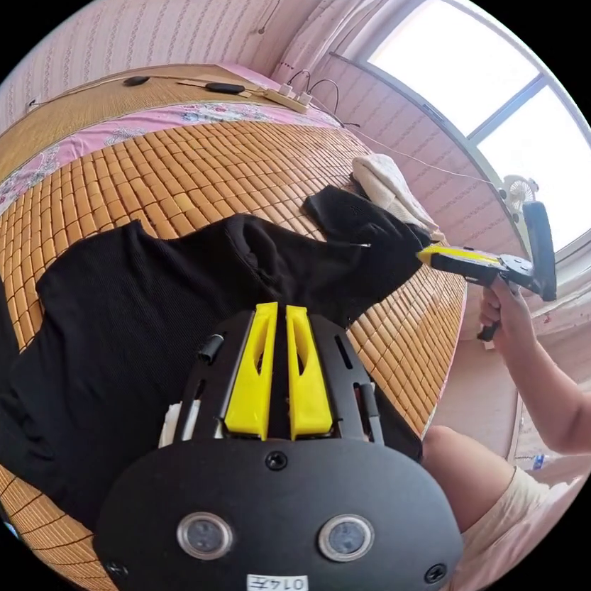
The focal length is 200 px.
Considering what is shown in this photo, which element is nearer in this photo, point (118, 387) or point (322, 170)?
point (118, 387)

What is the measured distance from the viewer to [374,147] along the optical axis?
117.0 cm

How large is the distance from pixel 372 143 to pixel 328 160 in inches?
42.19

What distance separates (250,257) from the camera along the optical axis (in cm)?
24.9

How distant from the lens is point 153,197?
0.238 metres

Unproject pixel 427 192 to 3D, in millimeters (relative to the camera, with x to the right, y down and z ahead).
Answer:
(917, -715, 1109)

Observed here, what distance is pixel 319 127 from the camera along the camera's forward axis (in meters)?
0.629

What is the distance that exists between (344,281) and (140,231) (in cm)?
29.9

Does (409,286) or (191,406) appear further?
(409,286)

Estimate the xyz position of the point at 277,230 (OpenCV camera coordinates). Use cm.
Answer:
(-2.6, -9.6, 28.3)

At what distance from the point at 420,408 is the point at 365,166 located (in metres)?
0.576

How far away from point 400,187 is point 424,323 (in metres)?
0.366

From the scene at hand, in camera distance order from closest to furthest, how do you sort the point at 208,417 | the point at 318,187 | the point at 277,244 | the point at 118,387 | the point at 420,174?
the point at 208,417 → the point at 118,387 → the point at 277,244 → the point at 318,187 → the point at 420,174

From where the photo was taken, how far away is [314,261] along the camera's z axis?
0.305 meters

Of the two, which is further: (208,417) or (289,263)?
(289,263)

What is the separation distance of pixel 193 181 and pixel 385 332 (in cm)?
42.6

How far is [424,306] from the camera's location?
1.422 ft

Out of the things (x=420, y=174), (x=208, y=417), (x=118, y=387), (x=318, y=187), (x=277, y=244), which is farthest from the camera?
(x=420, y=174)

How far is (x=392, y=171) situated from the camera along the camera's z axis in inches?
19.33

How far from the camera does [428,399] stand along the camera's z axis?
1.098 ft

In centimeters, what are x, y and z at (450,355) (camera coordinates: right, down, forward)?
(41.3, 15.2, 42.4)

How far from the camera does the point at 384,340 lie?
32.8 cm

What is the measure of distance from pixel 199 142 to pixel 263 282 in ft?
1.202
